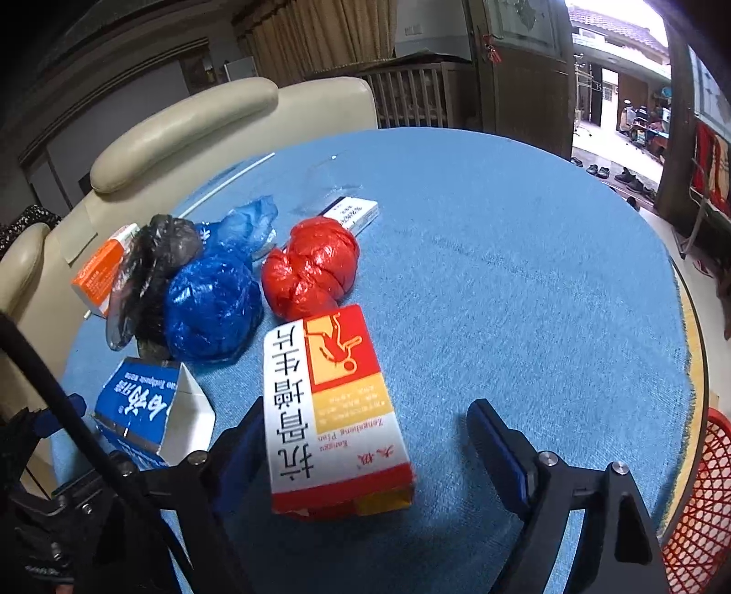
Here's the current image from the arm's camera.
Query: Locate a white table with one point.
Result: Not in view
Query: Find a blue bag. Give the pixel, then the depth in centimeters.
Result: column 210, row 306, 15.1 cm
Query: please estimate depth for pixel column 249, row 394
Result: About 15.6 cm
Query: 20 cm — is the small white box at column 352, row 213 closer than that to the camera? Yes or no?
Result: No
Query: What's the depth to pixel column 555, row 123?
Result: About 131.8 cm
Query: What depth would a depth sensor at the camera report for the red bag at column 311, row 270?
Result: About 16.3 cm
